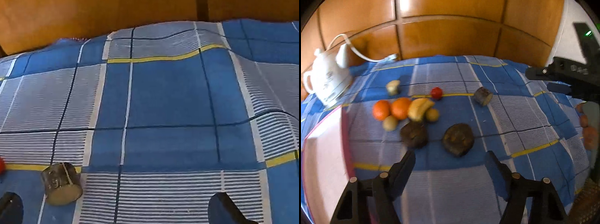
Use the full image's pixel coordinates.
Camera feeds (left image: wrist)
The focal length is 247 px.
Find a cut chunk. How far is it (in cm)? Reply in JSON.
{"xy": [62, 184], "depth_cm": 20.5}
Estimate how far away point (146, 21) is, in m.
0.368
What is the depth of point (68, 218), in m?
0.215
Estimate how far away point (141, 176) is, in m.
0.223
